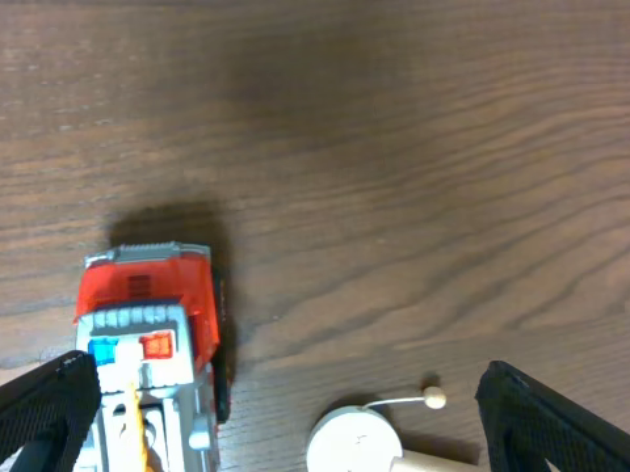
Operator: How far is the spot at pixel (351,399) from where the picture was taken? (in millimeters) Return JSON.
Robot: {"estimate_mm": 235}
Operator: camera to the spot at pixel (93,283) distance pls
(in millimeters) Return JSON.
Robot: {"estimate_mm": 165}
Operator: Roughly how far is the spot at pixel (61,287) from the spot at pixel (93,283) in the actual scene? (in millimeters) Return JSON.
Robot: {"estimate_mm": 53}
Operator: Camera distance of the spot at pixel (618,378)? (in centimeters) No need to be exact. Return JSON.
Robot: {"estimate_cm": 27}
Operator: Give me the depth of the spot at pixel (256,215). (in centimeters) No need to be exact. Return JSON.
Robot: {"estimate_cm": 22}
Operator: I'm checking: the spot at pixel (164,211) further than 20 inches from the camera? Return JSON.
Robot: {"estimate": false}
